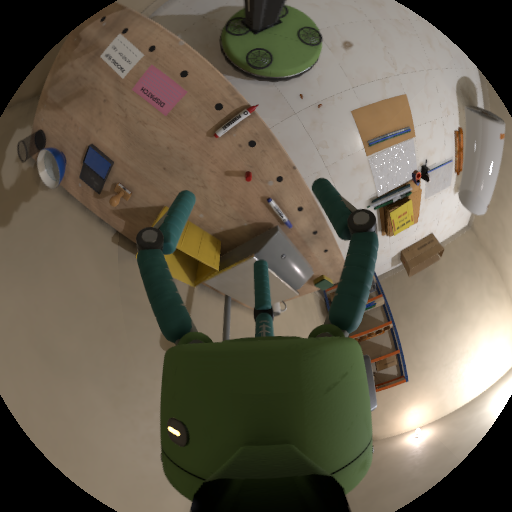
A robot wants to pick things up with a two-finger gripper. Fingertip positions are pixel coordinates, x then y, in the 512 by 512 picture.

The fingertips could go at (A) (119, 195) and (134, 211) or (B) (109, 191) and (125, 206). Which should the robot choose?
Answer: B

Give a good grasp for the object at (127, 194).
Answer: [[110, 193], [124, 202]]

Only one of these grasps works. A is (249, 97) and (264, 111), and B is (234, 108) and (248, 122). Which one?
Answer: B

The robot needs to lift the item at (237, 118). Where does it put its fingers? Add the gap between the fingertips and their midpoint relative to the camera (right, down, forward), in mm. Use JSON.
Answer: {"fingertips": [[229, 114], [240, 126]], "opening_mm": 38, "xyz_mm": [-45, -297, 302]}

